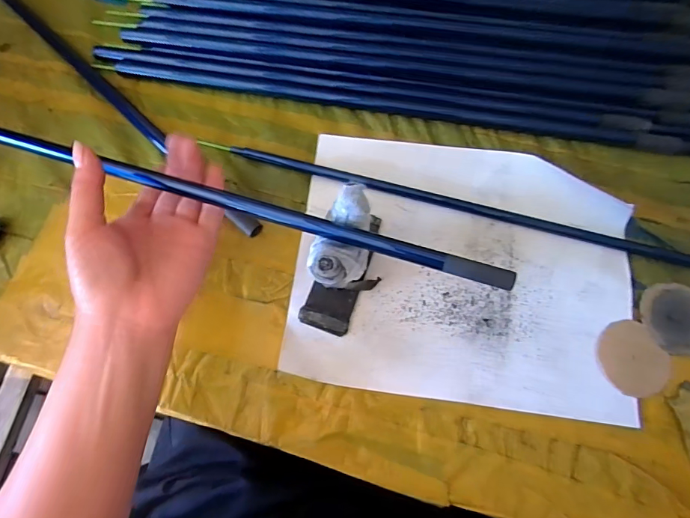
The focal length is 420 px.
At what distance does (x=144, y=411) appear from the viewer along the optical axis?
255 mm

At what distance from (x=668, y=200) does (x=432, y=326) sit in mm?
247

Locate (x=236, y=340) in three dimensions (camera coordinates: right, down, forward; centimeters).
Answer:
(-9.0, 6.7, 34.3)

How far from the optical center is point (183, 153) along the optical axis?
0.302 m

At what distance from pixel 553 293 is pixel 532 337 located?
0.043 metres

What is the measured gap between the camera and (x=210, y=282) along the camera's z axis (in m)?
0.355

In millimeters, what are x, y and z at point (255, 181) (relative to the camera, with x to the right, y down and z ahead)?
(-82, -71, 382)

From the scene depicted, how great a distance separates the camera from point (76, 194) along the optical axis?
10.00 inches

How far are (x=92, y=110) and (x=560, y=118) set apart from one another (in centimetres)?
44.5

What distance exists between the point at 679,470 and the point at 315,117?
417 mm

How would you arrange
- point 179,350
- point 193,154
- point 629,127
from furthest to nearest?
1. point 629,127
2. point 179,350
3. point 193,154

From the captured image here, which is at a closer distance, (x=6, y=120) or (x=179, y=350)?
(x=179, y=350)

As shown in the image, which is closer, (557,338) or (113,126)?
(557,338)

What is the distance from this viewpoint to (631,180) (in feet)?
1.247

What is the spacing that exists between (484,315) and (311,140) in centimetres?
22.3

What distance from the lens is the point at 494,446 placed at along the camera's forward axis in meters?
0.319

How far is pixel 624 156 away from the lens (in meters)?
0.387

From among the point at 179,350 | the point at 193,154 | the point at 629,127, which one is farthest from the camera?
the point at 629,127

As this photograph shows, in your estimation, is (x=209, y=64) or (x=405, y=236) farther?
(x=209, y=64)

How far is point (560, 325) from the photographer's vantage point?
13.53 inches

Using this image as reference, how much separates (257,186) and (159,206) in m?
0.093

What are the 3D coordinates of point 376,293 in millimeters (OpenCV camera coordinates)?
(26, 29, 353)

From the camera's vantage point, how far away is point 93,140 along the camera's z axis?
1.281ft
